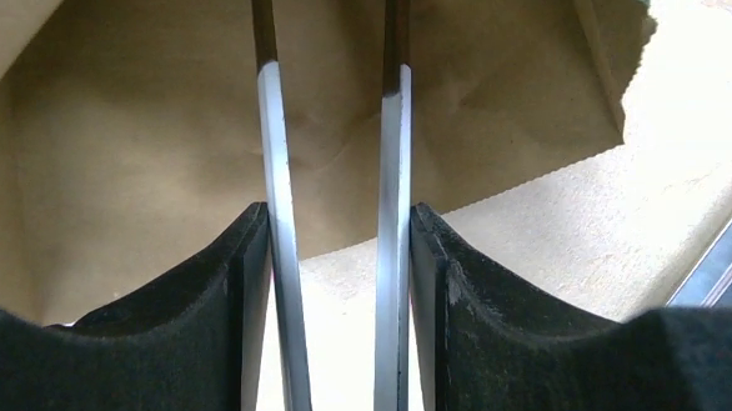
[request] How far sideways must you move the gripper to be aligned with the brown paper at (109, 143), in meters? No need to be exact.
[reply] 0.11 m to the left
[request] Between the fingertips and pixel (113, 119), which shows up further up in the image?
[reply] pixel (113, 119)
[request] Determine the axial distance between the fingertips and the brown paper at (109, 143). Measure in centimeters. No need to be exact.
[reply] 8 cm
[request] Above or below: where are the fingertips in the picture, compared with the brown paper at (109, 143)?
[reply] below
